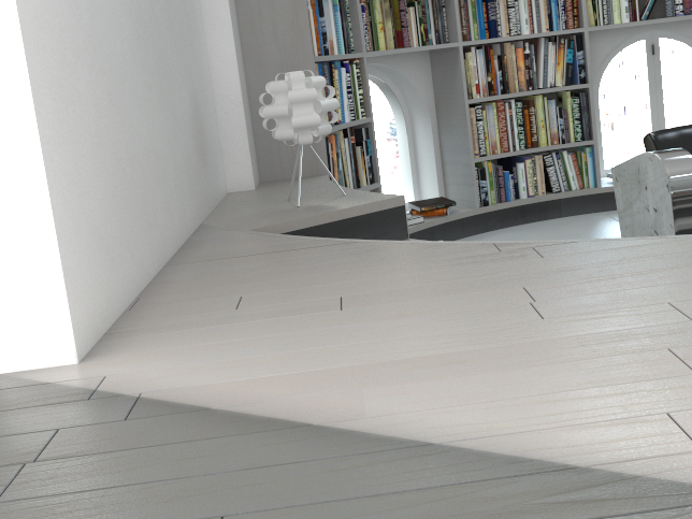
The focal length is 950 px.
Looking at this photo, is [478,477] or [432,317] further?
[432,317]

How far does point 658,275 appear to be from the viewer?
2.02m

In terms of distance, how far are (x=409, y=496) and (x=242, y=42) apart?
376cm

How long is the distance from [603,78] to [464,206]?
2596 cm

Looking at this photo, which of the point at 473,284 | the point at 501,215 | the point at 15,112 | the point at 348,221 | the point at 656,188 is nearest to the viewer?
the point at 15,112

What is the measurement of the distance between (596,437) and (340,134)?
4.19m

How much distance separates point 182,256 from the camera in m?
2.99

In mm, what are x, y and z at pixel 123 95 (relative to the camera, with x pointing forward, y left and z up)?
(2592, 604, 446)

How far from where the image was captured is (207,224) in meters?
3.60

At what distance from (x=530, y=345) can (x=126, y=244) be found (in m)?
1.18

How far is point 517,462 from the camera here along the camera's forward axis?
122 centimetres

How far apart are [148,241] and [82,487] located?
143 centimetres

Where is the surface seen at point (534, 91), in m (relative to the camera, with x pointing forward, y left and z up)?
(6.38, -1.28, 1.14)

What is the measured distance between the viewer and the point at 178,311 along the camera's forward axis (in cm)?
227

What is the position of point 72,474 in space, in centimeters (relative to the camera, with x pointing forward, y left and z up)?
(138, 38, -30)

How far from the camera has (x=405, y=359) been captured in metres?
1.69

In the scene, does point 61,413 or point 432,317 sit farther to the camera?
point 432,317

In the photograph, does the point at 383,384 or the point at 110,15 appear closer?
the point at 383,384

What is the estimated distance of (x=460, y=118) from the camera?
20.6 feet

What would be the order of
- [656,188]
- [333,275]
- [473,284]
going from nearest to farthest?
[473,284], [333,275], [656,188]

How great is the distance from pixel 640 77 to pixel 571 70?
2604 centimetres

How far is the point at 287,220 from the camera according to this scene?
11.3ft

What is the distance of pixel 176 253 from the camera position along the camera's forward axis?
10.0ft
